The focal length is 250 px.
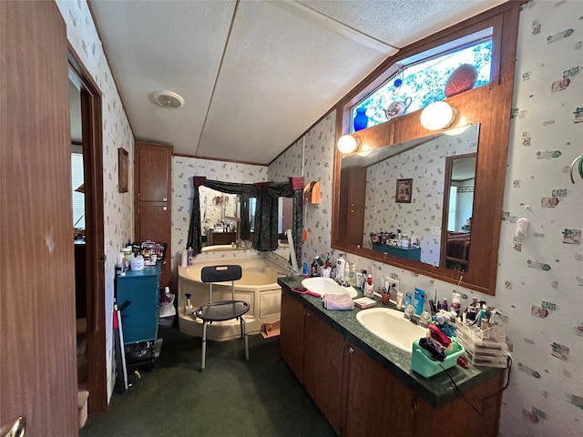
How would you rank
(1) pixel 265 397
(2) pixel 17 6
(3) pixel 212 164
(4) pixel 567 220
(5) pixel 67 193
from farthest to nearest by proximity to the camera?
(3) pixel 212 164, (1) pixel 265 397, (4) pixel 567 220, (5) pixel 67 193, (2) pixel 17 6

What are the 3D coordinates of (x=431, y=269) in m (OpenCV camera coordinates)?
(0.86, 0.32, 1.54)

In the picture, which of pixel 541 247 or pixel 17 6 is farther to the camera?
pixel 541 247

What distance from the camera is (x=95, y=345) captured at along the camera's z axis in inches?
62.6

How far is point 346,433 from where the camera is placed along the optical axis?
55.6 inches

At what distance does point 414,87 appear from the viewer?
5.68 ft

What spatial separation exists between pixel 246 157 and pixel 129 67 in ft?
5.87

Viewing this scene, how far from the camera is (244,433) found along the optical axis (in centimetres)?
154

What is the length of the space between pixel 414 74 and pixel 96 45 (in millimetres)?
2003

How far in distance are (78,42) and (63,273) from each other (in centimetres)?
110

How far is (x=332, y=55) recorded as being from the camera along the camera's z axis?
64.8 inches

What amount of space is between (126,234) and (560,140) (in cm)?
308

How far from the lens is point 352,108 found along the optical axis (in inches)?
86.0

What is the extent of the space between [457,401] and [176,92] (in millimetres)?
2583

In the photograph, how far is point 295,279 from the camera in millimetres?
2158

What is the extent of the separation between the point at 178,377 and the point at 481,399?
6.59ft

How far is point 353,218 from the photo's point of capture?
7.04ft

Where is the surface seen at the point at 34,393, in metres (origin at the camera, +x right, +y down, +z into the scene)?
(-0.58, 0.39, 0.56)

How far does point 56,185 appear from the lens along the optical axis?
2.26 feet

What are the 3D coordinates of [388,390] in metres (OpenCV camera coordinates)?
(0.45, 0.79, 1.15)

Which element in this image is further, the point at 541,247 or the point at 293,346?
the point at 293,346

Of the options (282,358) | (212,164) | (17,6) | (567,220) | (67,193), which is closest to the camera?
(17,6)

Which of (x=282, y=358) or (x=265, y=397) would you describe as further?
(x=282, y=358)
